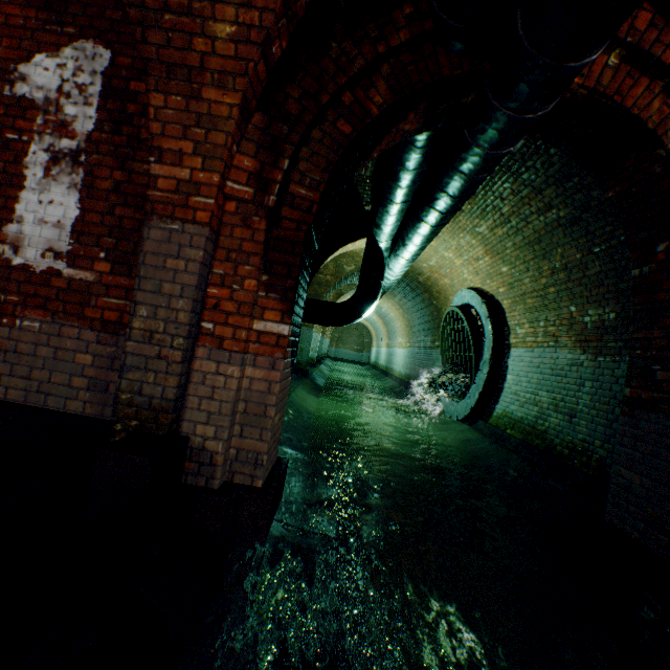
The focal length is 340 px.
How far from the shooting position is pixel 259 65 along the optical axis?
233 centimetres

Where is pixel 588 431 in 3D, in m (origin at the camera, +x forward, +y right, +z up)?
(4.47, 3.39, -1.29)

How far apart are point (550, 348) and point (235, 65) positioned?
5750mm

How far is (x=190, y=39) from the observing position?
226 cm

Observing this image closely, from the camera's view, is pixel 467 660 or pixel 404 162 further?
pixel 404 162

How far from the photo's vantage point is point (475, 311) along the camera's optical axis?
804 centimetres

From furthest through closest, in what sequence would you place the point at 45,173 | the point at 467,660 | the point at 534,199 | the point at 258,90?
1. the point at 534,199
2. the point at 45,173
3. the point at 258,90
4. the point at 467,660

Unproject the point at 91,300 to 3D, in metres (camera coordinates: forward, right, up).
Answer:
(2.62, -1.90, 0.27)

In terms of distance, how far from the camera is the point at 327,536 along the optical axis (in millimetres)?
2900

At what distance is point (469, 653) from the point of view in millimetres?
2121

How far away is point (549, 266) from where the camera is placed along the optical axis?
18.1 feet

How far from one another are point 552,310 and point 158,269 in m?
5.84

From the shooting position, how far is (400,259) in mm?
7398

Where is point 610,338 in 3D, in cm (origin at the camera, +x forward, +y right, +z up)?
(434, 357, -5)

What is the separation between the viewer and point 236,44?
88.5 inches

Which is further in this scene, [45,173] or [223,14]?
[45,173]

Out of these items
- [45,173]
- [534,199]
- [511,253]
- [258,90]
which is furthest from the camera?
[511,253]

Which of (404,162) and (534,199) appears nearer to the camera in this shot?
(404,162)

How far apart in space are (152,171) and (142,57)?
0.74 metres

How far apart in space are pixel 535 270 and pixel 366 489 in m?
4.69

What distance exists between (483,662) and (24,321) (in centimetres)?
401

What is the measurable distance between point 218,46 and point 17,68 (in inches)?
72.2

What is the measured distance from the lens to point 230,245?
2523 millimetres
